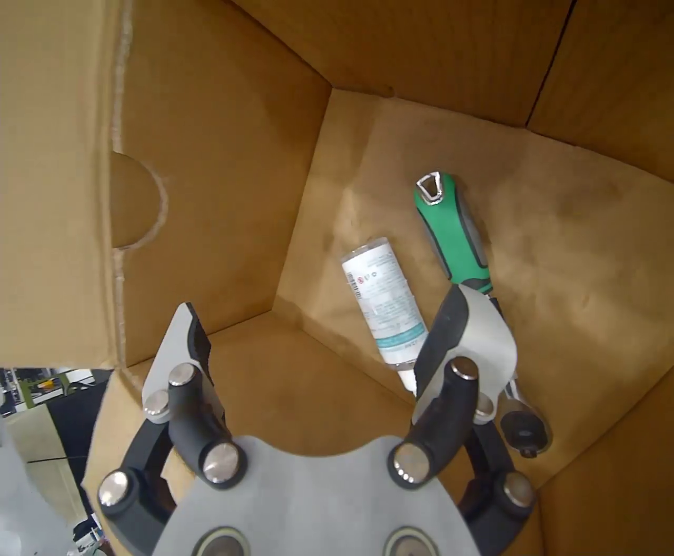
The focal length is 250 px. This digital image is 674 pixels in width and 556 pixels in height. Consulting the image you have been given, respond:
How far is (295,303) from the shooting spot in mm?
275

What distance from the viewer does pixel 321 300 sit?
0.256 m

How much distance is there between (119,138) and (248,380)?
17.2cm

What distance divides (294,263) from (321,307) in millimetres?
53

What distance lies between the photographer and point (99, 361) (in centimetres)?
15.4

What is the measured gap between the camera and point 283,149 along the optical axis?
0.183 meters

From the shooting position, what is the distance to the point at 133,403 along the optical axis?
0.154 m

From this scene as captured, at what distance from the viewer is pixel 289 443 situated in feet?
0.548

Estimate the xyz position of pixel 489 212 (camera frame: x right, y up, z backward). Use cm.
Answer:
(10.6, 4.2, -16.5)

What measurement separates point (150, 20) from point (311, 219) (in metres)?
0.166

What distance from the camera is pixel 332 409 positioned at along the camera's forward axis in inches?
7.90

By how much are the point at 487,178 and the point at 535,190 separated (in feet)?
0.096

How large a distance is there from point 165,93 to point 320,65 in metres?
0.097

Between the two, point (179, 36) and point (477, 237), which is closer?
point (179, 36)

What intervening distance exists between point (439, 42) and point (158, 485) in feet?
0.577

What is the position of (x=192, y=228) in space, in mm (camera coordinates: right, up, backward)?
(-87, 29, -157)

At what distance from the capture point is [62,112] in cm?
9.3

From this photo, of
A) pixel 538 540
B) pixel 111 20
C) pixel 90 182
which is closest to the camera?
pixel 111 20

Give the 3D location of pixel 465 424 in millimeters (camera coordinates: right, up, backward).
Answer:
(35, -39, -65)

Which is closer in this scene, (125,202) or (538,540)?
(125,202)

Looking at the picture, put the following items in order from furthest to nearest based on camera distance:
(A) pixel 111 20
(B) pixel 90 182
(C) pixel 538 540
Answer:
(C) pixel 538 540 > (B) pixel 90 182 > (A) pixel 111 20

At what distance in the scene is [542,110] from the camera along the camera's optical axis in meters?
0.112

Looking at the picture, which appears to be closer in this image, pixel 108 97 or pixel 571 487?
pixel 108 97
